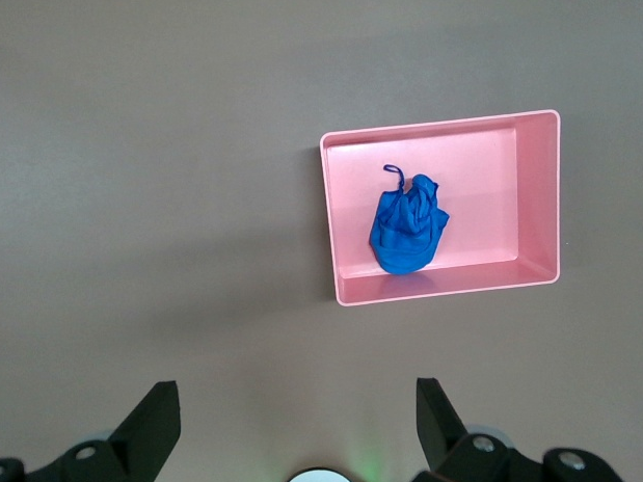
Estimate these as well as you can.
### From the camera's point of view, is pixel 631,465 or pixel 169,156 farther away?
Pixel 631,465.

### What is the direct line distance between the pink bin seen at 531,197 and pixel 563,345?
Approximately 27.9 cm.

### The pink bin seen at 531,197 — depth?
Approximately 60.8 cm.

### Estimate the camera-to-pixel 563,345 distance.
Approximately 68.9 cm.

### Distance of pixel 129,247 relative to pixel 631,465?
Approximately 97.9 cm.

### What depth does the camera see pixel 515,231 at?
Approximately 65.2 cm.

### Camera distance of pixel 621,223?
Approximately 64.7 cm.

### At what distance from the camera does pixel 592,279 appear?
Approximately 66.5 cm.

